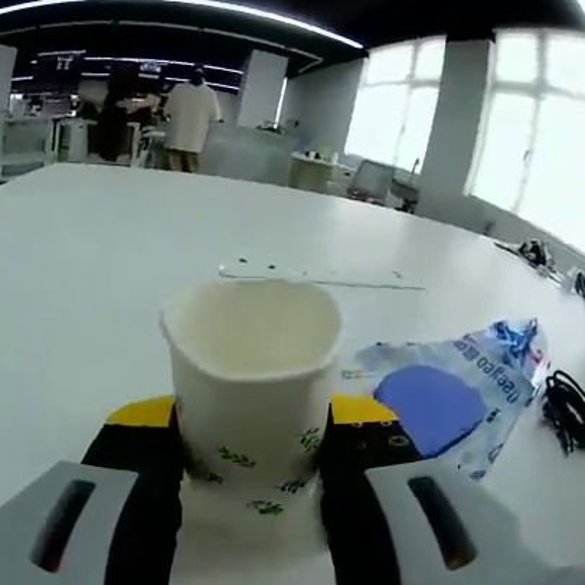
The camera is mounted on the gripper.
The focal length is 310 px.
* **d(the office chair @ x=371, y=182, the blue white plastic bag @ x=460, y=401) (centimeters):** 295.9
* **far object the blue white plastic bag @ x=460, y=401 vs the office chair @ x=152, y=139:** office chair
